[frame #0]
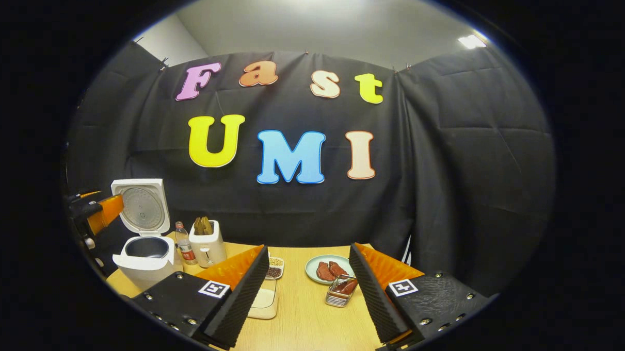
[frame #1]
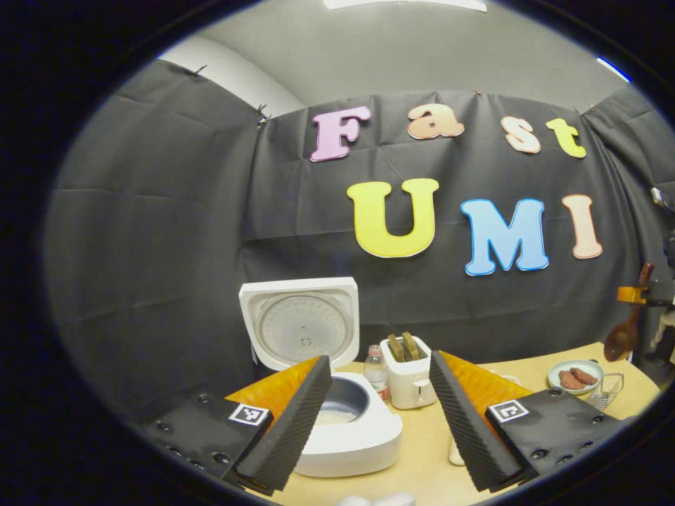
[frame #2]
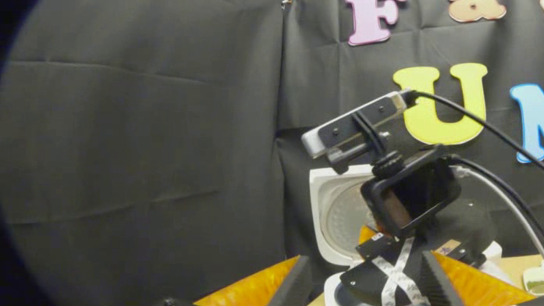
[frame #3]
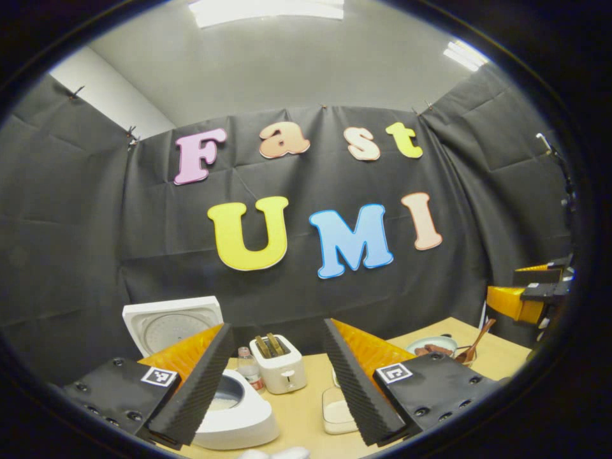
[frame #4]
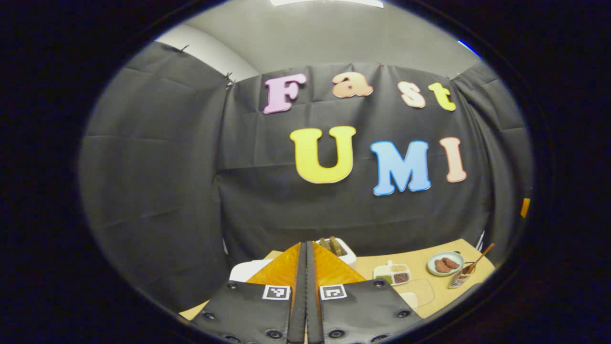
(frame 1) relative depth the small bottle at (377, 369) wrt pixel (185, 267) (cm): -20.7
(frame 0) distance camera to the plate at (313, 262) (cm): 58.2
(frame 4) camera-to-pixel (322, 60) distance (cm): 181.6
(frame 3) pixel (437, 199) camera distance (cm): 99.1
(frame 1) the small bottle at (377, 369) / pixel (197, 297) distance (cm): 71.3
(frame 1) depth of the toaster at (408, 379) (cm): 45.8
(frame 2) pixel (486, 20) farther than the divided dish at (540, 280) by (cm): 30.3
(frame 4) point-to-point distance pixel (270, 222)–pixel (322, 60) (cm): 264.9
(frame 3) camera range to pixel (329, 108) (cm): 106.5
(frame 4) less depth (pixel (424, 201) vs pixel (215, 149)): pixel (424, 201)
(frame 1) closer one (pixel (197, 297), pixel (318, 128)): pixel (197, 297)
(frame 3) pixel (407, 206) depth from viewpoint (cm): 97.1
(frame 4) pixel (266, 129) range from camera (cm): 89.9
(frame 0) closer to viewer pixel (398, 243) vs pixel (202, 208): pixel (202, 208)
